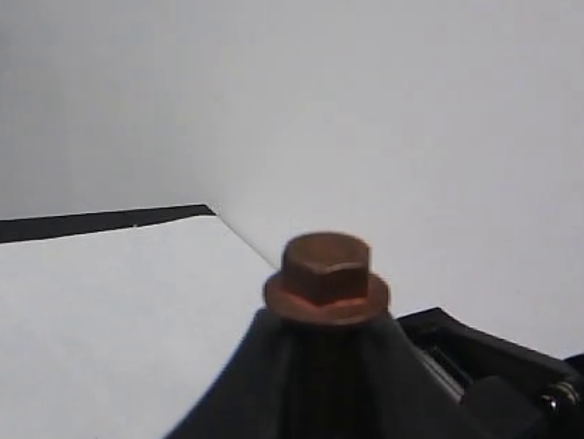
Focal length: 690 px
[request] Guess how far point (518, 381) is from the lens.
[A] 0.34 meters
[B] 0.57 meters
[C] 0.98 meters
[D] 0.20 meters
[reply] D
[request] Roughly how far is point (394, 357) from point (480, 62) in the actual scene?
[A] 1.50 meters
[B] 0.32 meters
[C] 3.25 meters
[D] 0.69 meters
[reply] D
[request] which is nearer, point (394, 357) or point (446, 41)
[A] point (394, 357)
[B] point (446, 41)
[reply] A
[request] camera to point (123, 161) distance pls
[A] 0.49 meters
[B] 1.04 meters
[reply] B
[request] Who's farther from the camera here, point (141, 295) or point (251, 398)?
[A] point (141, 295)
[B] point (251, 398)
[reply] A
[request] What distance separates point (480, 62) from the camera?
[A] 1.46 meters
[B] 0.37 meters
[C] 0.73 meters
[reply] C
[request] Based on this photo, what's the distance between point (251, 398) and point (123, 161)?
[A] 0.99 meters
[B] 3.80 meters
[C] 7.45 meters
[D] 1.93 meters
[reply] A
